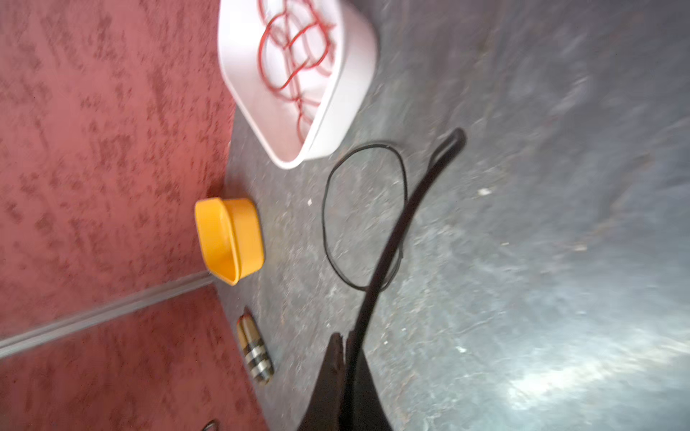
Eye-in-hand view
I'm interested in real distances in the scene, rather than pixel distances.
Pixel (561, 54) is how far from pixel (159, 376)? 101 cm
depth of pixel (159, 376) relative to pixel (491, 87), how much more 52 cm
Is pixel (572, 57) out past 6 cm from the camera? Yes or no? Yes
